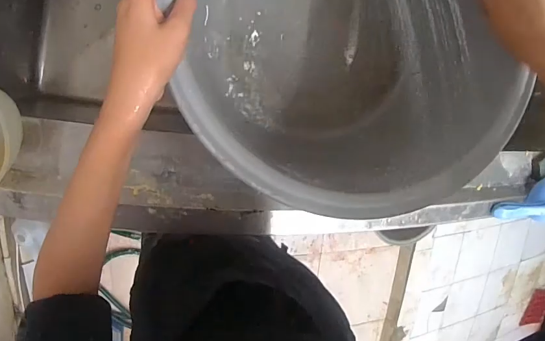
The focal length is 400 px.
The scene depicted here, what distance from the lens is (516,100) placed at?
13.14 inches

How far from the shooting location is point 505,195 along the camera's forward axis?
674 millimetres

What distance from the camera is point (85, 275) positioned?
12.37 inches

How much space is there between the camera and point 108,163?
26.9 cm

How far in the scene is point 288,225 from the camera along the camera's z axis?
156.0 cm

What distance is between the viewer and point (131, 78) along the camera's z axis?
0.831ft

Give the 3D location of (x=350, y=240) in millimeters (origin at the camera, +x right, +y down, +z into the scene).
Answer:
(312, 290, 1596)

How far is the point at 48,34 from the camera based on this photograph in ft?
2.071

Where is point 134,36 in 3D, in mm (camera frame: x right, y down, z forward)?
(-96, -88, 251)

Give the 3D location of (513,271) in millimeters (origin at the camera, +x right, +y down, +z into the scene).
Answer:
(1409, 679, 2036)

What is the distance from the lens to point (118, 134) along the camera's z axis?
26.2 centimetres

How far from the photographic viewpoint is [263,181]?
0.309m

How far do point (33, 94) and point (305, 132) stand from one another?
532 mm
